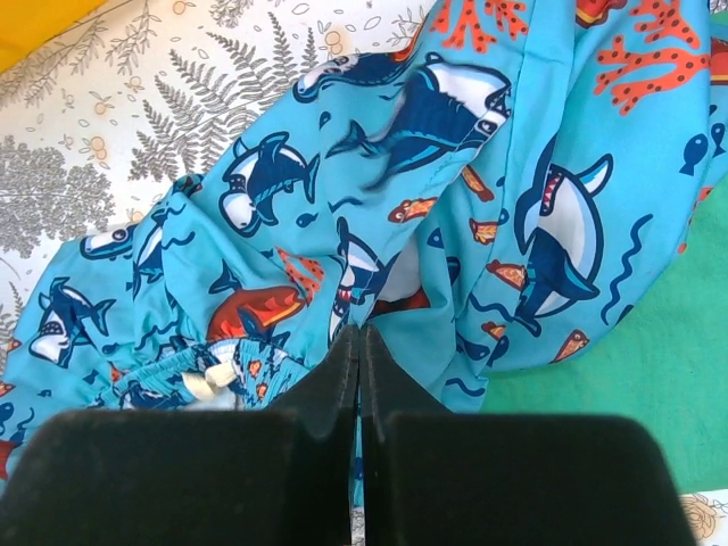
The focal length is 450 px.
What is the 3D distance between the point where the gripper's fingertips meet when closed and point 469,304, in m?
0.058

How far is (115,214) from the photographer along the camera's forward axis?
0.313 metres

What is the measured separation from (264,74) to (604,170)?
20.2 cm

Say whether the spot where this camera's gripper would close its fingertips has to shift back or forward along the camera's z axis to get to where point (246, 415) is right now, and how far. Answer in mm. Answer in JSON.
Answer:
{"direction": "back", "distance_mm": 115}

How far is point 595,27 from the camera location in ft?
0.537

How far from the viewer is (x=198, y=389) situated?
0.260 meters

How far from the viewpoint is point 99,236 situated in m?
0.287

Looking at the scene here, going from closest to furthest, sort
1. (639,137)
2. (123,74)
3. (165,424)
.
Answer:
(165,424)
(639,137)
(123,74)

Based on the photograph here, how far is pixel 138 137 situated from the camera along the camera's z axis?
300 mm

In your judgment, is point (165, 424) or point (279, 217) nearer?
point (165, 424)

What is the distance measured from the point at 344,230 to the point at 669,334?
16.8 centimetres

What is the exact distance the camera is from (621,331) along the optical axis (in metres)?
0.217

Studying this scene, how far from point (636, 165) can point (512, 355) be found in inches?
3.72

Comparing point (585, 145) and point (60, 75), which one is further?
point (60, 75)

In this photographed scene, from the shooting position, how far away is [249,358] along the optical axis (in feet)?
0.784

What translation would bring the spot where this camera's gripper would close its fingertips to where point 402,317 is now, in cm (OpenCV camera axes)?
(1.6, -0.3, 2.8)

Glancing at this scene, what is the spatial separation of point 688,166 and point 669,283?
2.85 inches

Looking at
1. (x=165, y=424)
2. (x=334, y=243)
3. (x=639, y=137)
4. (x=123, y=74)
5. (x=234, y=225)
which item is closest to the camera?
(x=165, y=424)

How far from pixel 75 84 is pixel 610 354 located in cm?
37.7

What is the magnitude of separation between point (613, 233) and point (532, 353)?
0.208ft

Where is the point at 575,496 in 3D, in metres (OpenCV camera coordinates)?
(0.014, 0.015, 0.030)

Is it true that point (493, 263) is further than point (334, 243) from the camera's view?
No

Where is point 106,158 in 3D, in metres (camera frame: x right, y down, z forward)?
(-0.180, -0.083, 0.309)

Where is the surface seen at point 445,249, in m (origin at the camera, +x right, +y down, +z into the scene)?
(0.032, -0.011, 0.179)

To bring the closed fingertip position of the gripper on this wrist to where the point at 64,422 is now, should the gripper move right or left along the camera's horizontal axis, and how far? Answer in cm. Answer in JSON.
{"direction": "left", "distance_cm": 2.2}

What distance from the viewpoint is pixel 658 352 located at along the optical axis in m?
0.215

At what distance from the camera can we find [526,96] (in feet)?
0.533
